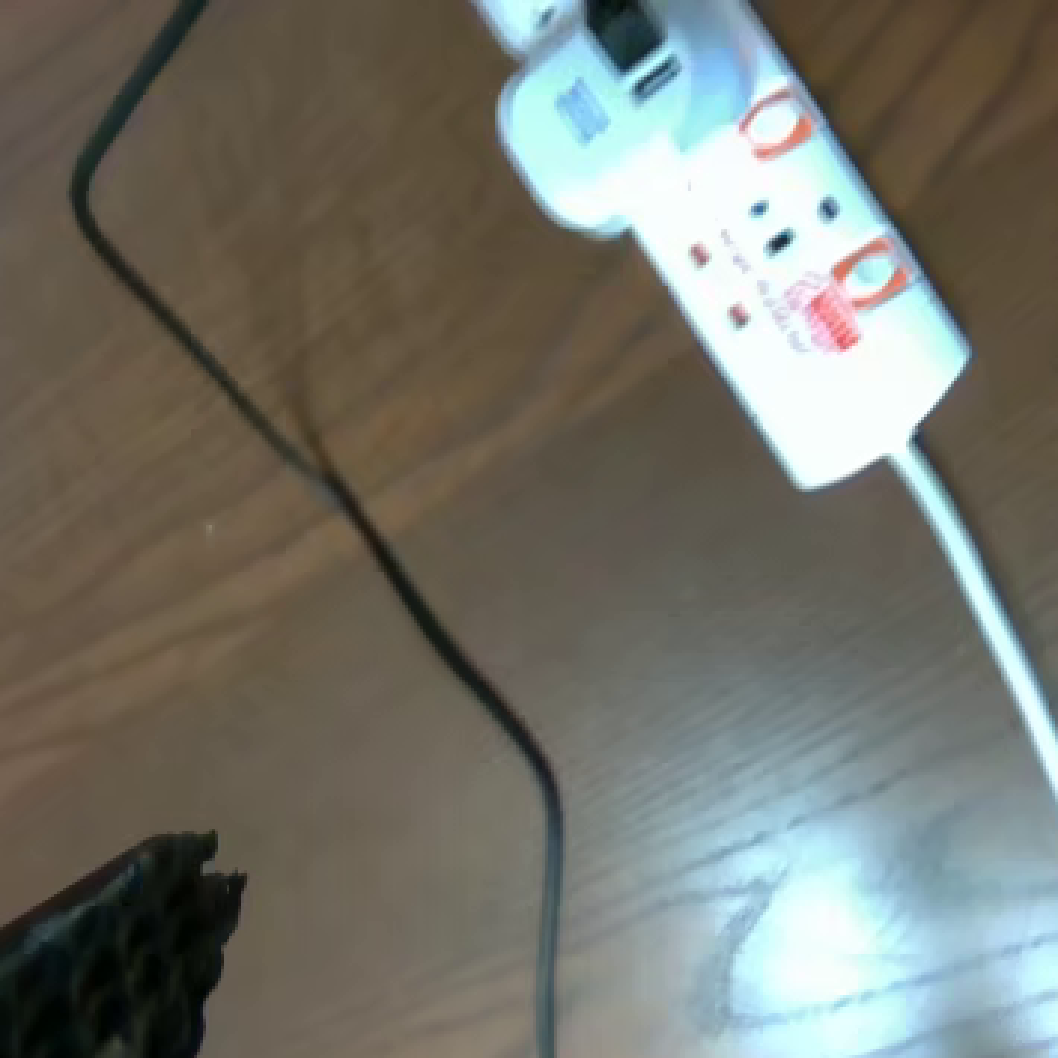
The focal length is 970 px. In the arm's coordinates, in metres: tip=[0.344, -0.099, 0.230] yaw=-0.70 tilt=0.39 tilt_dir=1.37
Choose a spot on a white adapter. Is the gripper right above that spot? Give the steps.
White adapter: pixel (672, 147)
Where the gripper would land: (800, 575)
Gap right in the picture ~ -0.034 m
Gap up in the picture ~ 0.128 m
Picture right, in the arm's axes = (cos(yaw), sin(yaw)) = (cos(-0.70), sin(-0.70)) = (0.765, -0.644)
Picture up, in the arm's axes = (-sin(yaw), cos(yaw)) = (0.644, 0.765)
Move = gap right * picture right + gap up * picture up = -0.034 * (0.765, -0.644) + 0.128 * (0.644, 0.765) = (0.056, 0.120) m
Goal = tip + move = (0.344, -0.099) + (0.056, 0.120) = (0.400, 0.021) m
Distance to move = sqrt(0.056**2 + 0.120**2) = 0.132 m
Lined up (within 0.02 m)? 0.132 >= 0.02, so no
